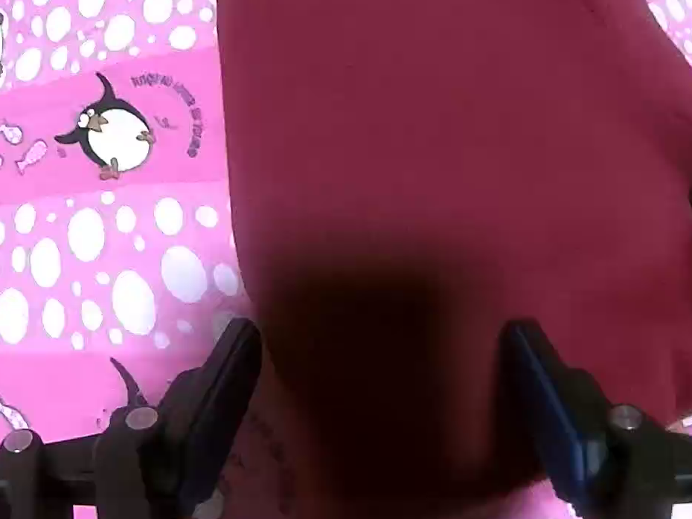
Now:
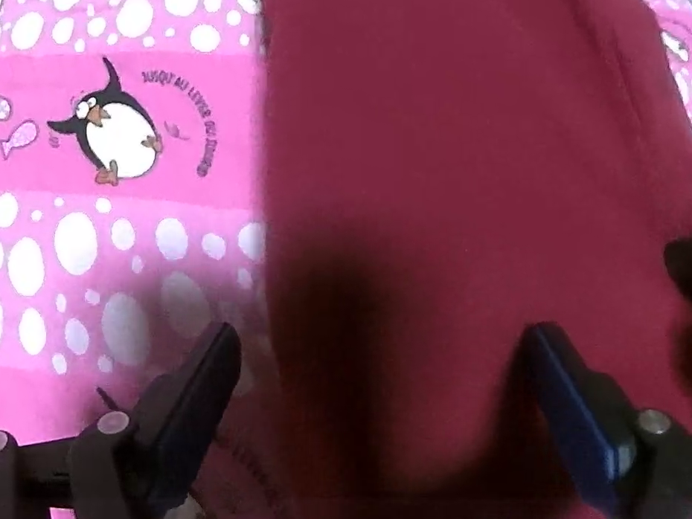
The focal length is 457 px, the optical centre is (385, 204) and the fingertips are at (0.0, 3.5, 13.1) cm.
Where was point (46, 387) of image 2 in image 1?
[67, 364]
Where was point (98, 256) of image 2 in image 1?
[106, 241]
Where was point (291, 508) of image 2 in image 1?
[296, 467]
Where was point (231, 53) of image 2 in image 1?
[207, 45]
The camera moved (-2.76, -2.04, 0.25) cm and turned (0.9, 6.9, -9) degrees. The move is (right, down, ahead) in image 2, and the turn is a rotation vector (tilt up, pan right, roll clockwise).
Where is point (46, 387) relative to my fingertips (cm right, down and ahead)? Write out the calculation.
Match in image 1: (67, 364)
Lens distortion: large, but it mostly cancels out here
With the camera's turn undone = (67, 364) rotated by (-0.9, -6.9, 9) degrees = (-50, 327)
Shift in x = -50 - 46 = -96 px
Pixels from centre = -50 - 385 = -435 px
Depth = (focal length * move right - pixels from centre * move ahead) / shift = (457 * (-2.76) - (-435) * 0.25) / (-96) = (-1261.32 - (-108.75)) / (-96) = -1152.57 / (-96) = 12.0 cm
Right of the camera: about -12.1 cm
Down from the camera: about 6.5 cm
From the fingertips = (right, down, depth) - fingertips = (-12.1, 6.5, 12.0) - (0.0, 3.5, 13.1) = (-12.1, 3.0, -1.1) cm
Between the fingers? no
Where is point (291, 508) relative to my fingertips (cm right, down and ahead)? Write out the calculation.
Match in image 1: (296, 467)
Lens distortion: large, but it mostly cancels out here
With the camera's turn undone = (296, 467) rotated by (-0.9, -6.9, 9) degrees = (193, 464)
Shift in x = 193 - 291 = -98 px
Pixels from centre = 193 - 385 = -192 px
Depth = (focal length * move right - pixels from centre * move ahead) / shift = (457 * (-2.76) - (-192) * 0.25) / (-98) = (-1261.32 - (-48)) / (-98) = -1213.32 / (-98) = 12.4 cm
Right of the camera: about -3.1 cm
Down from the camera: about 10.0 cm
From the fingertips = (right, down, depth) - fingertips = (-3.1, 10.0, 12.4) - (0.0, 3.5, 13.1) = (-3.1, 6.5, -0.7) cm
Between the fingers? no
